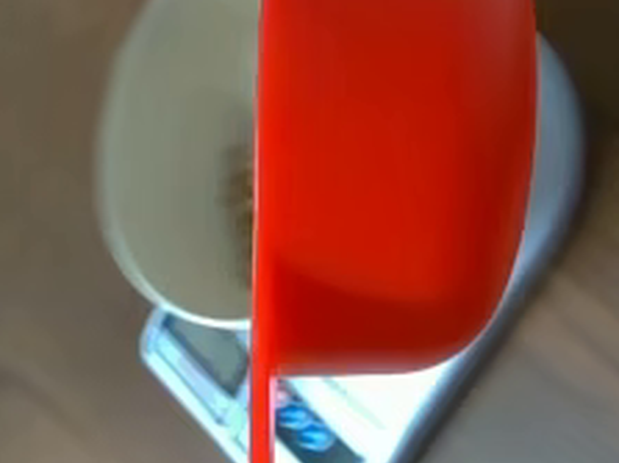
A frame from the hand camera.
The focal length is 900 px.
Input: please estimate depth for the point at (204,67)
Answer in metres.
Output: It's roughly 0.388 m from the lens.
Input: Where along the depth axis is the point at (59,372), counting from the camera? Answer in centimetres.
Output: Estimated at 51.1 cm.
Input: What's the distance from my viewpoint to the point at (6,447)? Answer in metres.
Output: The point at (6,447) sits about 0.525 m away.
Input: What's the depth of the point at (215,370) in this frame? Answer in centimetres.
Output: 41.8 cm from the camera.
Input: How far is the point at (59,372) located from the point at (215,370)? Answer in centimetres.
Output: About 13.8 cm.
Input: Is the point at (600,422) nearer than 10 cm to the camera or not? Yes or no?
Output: no
